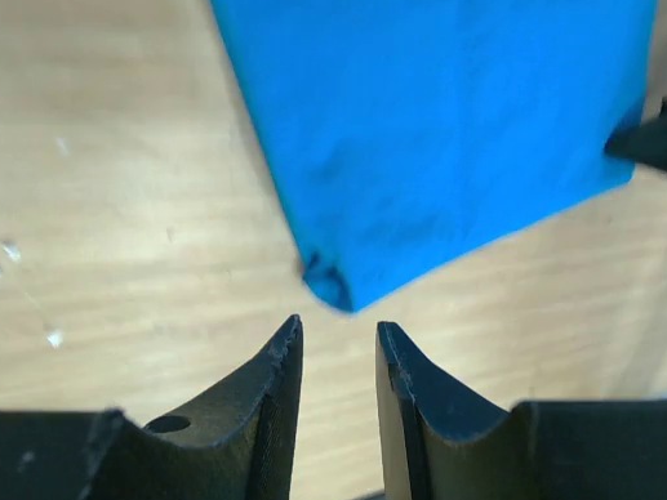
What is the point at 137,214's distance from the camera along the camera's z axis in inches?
9.02

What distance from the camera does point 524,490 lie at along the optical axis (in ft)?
0.121

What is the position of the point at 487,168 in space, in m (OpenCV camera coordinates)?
(0.087, -0.046, 0.284)

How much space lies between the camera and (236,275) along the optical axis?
0.266 metres

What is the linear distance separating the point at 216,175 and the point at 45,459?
0.211 m

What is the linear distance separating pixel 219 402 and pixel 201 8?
0.168 metres

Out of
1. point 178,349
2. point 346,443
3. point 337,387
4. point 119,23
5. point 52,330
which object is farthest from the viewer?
point 346,443

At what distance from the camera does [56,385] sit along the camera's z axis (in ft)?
0.839

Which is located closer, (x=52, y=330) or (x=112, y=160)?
(x=112, y=160)

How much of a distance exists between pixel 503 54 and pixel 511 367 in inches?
10.59

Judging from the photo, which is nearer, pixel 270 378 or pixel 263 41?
pixel 270 378

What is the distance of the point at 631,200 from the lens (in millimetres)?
371

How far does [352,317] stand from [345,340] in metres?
0.018

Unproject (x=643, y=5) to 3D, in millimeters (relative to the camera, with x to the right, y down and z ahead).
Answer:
(164, -130, 263)

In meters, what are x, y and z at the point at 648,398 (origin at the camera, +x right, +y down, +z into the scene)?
(0.389, 0.184, 0.600)

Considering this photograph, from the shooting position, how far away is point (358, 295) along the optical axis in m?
0.286

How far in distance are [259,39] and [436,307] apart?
20.9 cm

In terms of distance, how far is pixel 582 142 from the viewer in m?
0.299

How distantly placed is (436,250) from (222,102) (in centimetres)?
14.6

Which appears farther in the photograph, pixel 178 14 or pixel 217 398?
pixel 178 14

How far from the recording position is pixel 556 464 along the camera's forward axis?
0.104ft

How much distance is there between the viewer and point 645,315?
1.553ft

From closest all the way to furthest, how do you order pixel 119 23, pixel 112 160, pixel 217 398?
pixel 217 398 < pixel 119 23 < pixel 112 160
